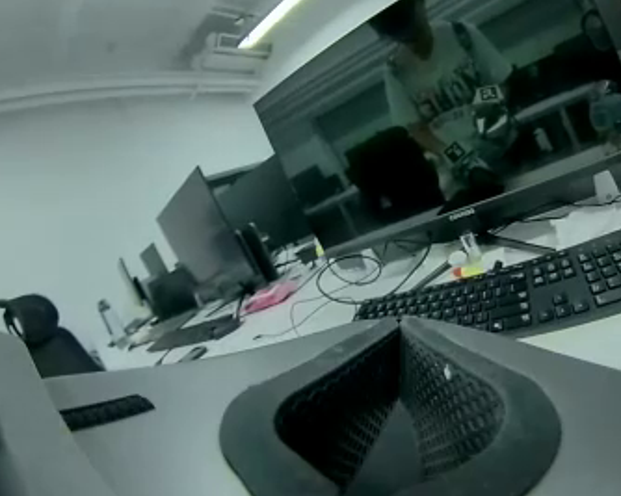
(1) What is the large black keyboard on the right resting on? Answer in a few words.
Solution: A white desk
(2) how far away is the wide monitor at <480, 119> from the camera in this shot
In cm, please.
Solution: 31.6 cm from the camera.
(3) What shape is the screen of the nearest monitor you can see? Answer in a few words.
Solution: Rectangular
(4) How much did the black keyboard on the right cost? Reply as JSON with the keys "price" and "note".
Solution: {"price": null, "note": "The photo doesn't show what the keyboard cost, so I can't tell."}
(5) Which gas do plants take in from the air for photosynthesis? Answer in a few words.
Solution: Carbon dioxide
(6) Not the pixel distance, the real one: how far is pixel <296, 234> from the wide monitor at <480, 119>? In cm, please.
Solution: It's about 98.0 cm.
